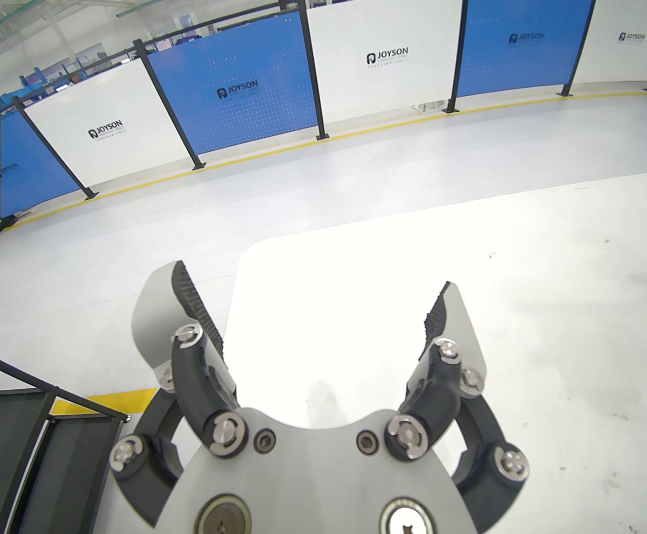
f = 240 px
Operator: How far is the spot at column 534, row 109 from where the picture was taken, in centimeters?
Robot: The spot at column 534, row 109 sits about 234.5 centimeters away.
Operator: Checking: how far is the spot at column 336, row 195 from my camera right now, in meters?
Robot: Close to 1.871 meters.
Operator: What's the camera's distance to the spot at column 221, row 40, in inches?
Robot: The camera is 77.0 inches from the spot at column 221, row 40.
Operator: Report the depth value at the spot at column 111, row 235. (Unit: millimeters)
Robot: Maybe 2069 millimeters.
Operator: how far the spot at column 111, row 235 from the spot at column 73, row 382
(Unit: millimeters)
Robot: Roughly 1376 millimeters.
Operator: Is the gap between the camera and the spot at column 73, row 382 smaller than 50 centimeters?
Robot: No.
